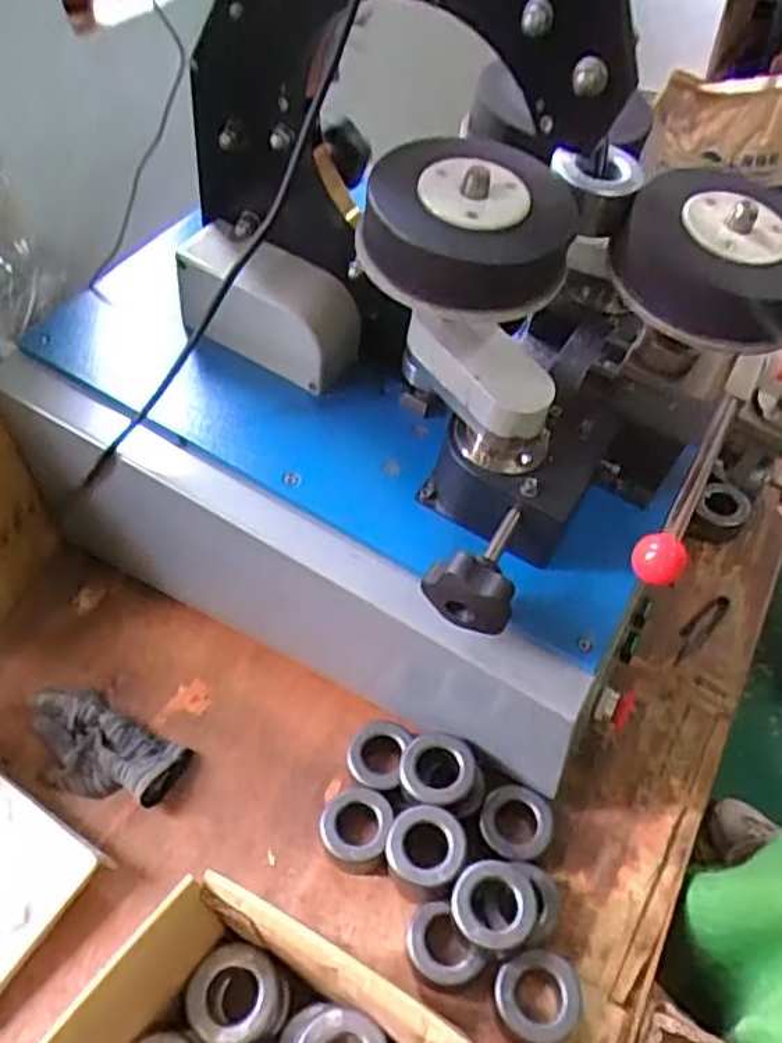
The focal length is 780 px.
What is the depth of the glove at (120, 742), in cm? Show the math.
Opposite edges: (30, 703), (169, 791)
True size: about 14.8 cm
Size in the image = sqrt((169 - 30)^2 + (791 - 703)^2) = 165 px
Depth = focal length * true size / size in the image = 780 * 14.8 / 165 = 70.0 cm
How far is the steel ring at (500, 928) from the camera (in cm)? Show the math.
Opposite edges: (493, 860), (494, 952)
True size: about 6.9 cm
Size in the image = sqrt((494 - 493)^2 + (952 - 860)^2) = 92 px
Depth = focal length * true size / size in the image = 780 * 6.9 / 92 = 58.5 cm
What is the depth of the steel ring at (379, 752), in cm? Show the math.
Opposite edges: (386, 721), (367, 788)
True size: about 6.2 cm
Size in the image = sqrt((386 - 367)^2 + (788 - 721)^2) = 70 px
Depth = focal length * true size / size in the image = 780 * 6.2 / 70 = 69.1 cm
